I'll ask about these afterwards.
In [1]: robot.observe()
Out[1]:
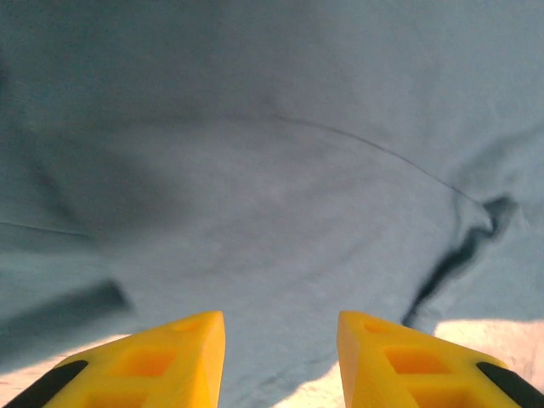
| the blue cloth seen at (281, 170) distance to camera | 136 mm |
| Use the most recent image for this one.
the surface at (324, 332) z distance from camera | 201 mm |
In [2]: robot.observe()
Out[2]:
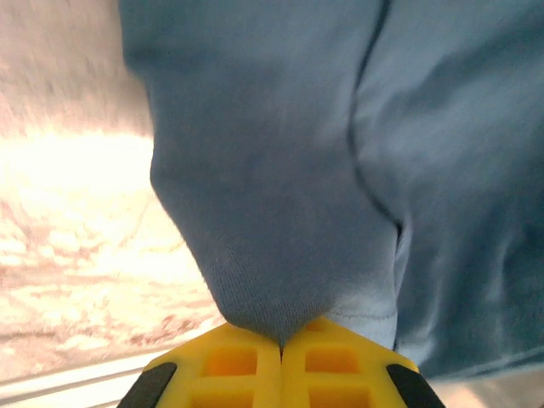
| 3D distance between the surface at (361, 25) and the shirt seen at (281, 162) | 59 mm |
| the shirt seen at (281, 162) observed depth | 135 mm |
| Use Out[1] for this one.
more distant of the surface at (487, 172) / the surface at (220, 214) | The surface at (487, 172) |
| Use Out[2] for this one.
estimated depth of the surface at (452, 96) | 156 mm |
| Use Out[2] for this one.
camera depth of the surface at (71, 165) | 119 mm |
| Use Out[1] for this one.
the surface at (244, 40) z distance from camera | 109 mm |
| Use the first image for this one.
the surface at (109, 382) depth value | 58 mm |
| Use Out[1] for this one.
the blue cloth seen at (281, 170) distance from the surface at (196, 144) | 36 mm |
